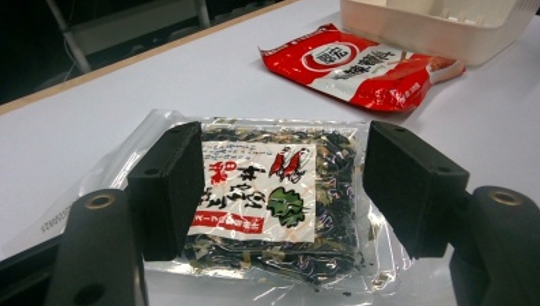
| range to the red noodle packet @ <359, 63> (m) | 0.37 |
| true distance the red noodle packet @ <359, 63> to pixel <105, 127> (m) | 0.31 |
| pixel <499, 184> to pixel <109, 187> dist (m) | 0.31 |
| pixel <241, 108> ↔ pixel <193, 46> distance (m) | 0.20 |
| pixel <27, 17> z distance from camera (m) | 1.60 |
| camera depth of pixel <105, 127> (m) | 0.32 |
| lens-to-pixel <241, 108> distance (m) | 0.33 |
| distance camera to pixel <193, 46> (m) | 0.47 |
